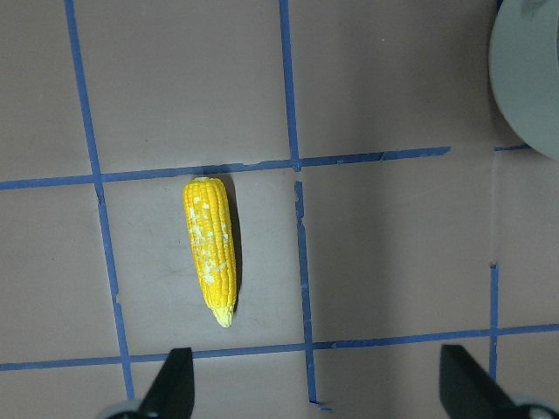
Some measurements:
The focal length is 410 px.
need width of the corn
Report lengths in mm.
45 mm
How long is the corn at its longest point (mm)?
178 mm
